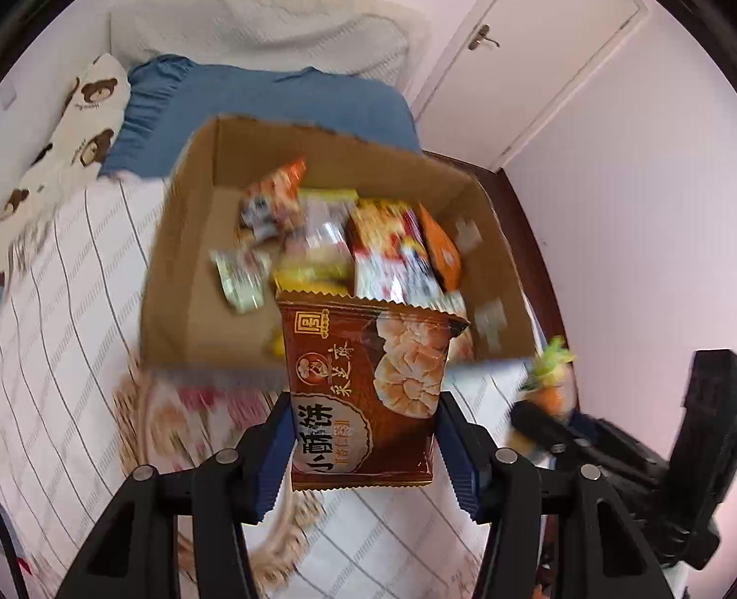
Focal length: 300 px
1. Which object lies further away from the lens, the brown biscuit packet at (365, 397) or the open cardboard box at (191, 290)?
open cardboard box
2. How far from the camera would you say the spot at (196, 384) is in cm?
24.2
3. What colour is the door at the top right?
White
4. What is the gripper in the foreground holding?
It is holding a brown snack packet with Chinese writing on it.
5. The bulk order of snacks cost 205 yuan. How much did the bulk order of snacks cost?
The bulk order of snacks cost 205 yuan.
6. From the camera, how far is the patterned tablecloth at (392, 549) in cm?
24.5
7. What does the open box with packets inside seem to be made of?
It seems to be made of cardboard.
